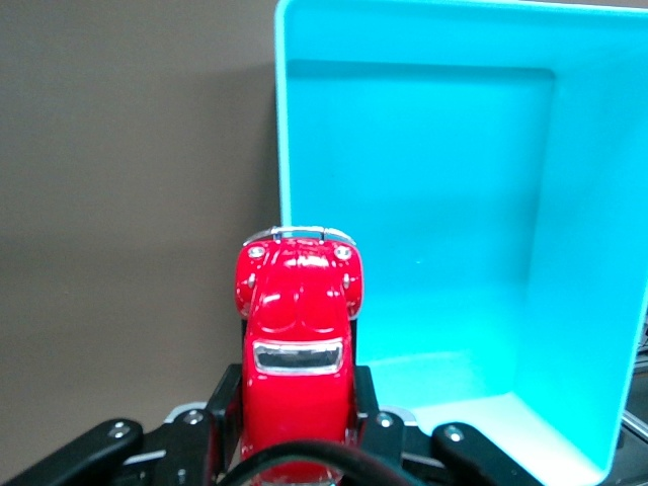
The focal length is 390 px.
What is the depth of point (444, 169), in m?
0.360
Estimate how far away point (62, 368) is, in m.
0.341
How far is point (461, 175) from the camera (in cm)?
36.4
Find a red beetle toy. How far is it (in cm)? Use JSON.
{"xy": [298, 335], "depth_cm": 13.1}
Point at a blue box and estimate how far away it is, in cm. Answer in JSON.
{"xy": [436, 181], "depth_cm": 36.1}
